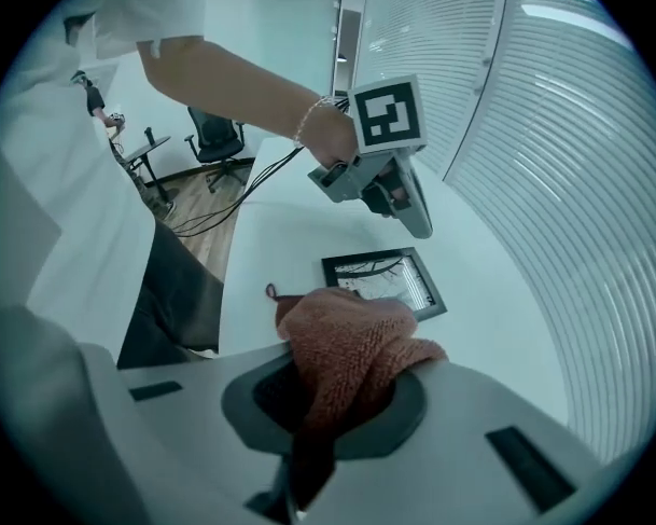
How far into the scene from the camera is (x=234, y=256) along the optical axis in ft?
0.764

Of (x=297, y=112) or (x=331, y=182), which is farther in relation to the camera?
(x=331, y=182)

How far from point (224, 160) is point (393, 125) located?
209.2 centimetres

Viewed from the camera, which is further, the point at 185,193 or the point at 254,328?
the point at 185,193

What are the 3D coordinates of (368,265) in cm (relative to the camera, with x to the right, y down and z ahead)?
(6.1, 0.5, 23.7)

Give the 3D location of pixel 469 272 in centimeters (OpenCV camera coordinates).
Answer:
(26.0, 1.9, 24.3)

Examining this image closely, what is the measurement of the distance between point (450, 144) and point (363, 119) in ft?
1.622

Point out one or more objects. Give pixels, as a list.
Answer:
- cloth (345, 347)

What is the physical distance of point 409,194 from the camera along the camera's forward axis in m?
0.172

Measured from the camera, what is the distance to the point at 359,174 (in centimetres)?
16.5

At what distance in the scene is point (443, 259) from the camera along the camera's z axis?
25.7 centimetres

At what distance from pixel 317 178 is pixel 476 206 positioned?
0.474m

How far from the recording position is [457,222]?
1.036 ft

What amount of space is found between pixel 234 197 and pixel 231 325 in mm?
1653

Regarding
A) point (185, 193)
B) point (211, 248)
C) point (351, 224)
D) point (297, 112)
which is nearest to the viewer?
point (297, 112)

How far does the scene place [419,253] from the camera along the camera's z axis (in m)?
0.260

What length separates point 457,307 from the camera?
0.676ft

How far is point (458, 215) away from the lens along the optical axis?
1.090ft
